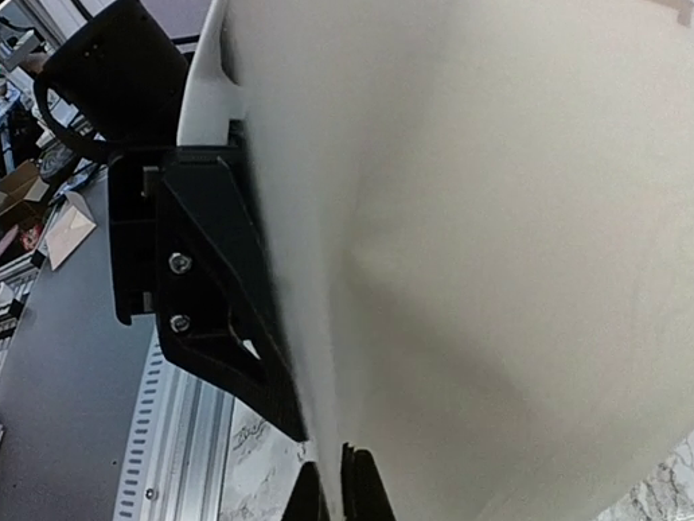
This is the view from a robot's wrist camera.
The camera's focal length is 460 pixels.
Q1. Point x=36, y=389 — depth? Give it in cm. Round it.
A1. approx. 52 centimeters

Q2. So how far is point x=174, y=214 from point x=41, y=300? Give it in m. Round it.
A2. approx. 0.69 meters

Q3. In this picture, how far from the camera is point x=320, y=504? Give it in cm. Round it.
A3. approx. 8 centimeters

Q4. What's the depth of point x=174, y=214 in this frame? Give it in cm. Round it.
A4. approx. 12 centimeters

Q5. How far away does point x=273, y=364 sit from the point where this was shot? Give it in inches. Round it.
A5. approx. 4 inches

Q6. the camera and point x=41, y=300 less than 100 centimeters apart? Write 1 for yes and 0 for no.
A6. 1

